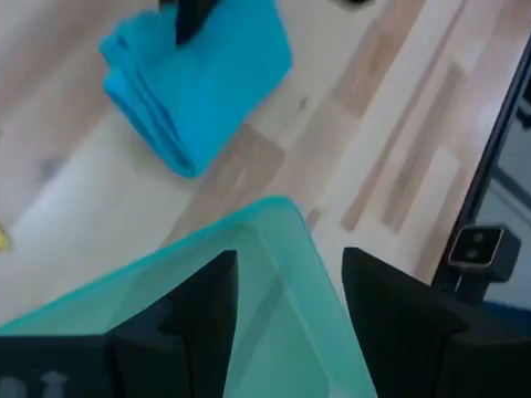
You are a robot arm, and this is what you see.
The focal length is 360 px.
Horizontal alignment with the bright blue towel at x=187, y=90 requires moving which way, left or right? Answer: Left.
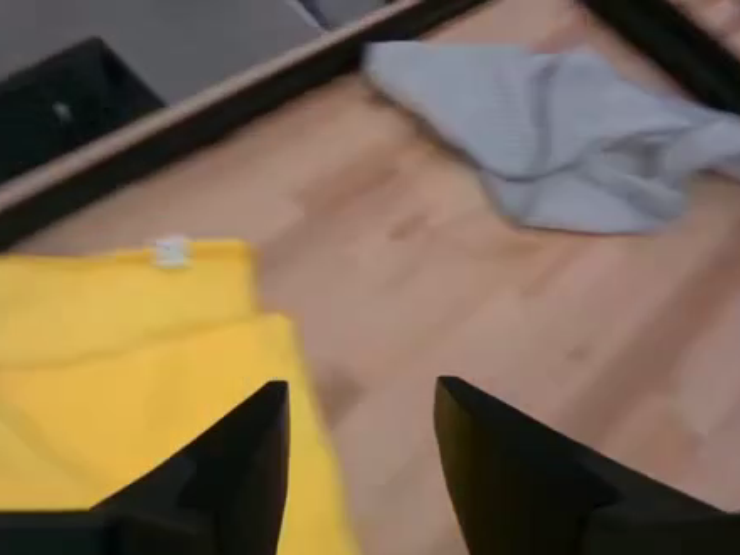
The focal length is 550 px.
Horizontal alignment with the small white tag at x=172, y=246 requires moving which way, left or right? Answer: Left.
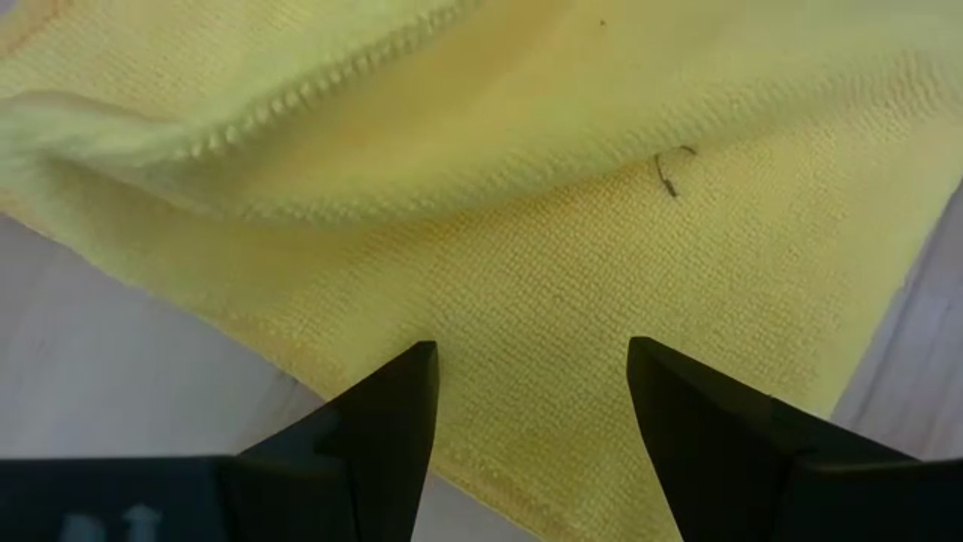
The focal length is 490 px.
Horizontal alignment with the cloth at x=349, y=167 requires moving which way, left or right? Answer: Left.
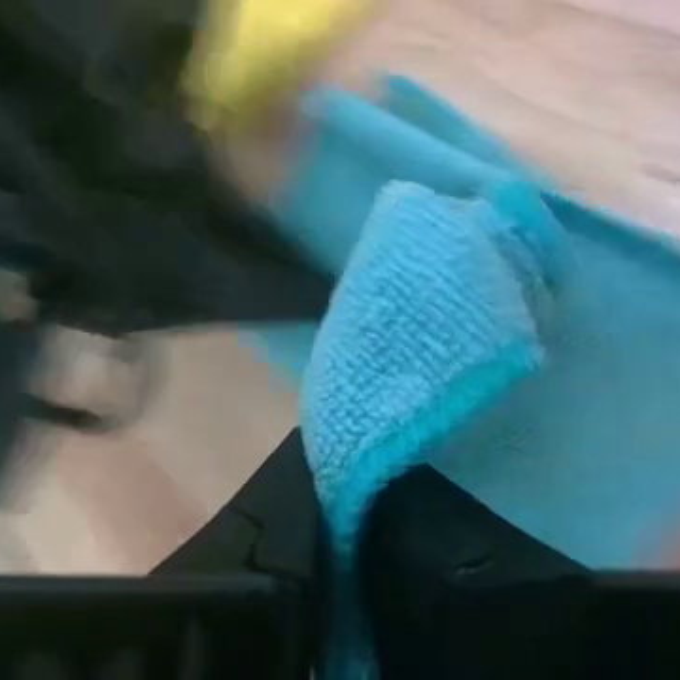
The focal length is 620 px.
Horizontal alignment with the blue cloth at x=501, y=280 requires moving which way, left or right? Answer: Right.
